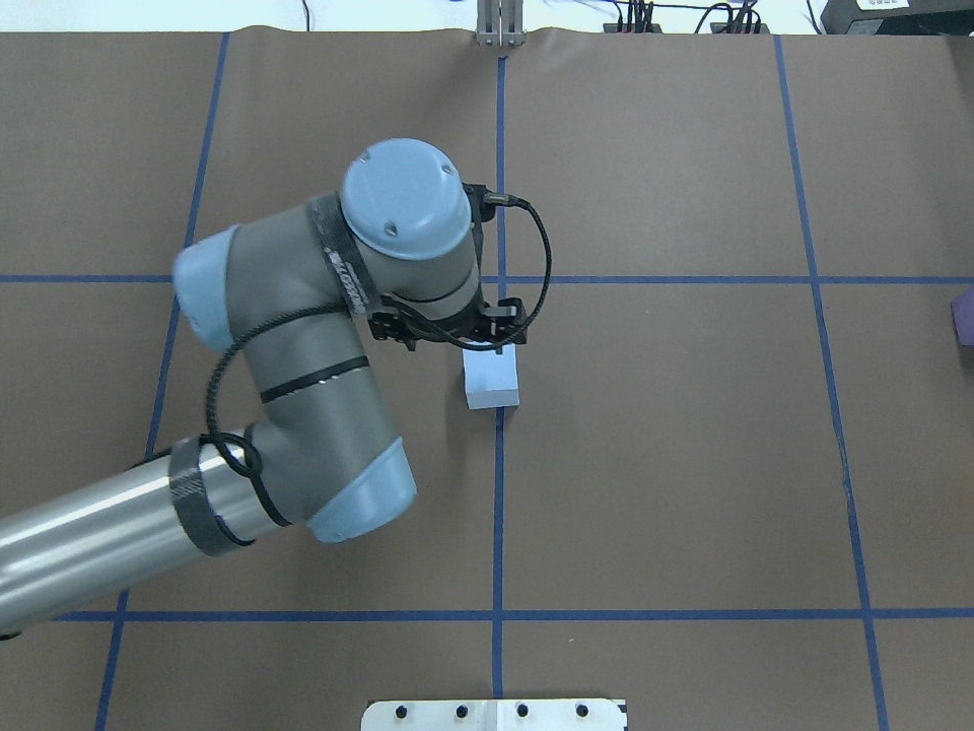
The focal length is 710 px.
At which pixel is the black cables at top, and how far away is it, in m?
(632, 17), 1.140 m
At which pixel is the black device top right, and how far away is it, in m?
(840, 17), 1.154 m
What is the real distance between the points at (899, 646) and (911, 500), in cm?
16.0
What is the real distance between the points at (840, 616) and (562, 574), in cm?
30.1
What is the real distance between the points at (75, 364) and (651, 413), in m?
0.69
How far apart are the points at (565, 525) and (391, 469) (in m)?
0.37
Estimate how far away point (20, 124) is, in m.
0.97
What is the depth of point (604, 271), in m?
0.90
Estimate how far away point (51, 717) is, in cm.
71.2
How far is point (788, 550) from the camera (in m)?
0.79
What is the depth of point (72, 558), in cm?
44.1
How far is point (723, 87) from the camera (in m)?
1.01
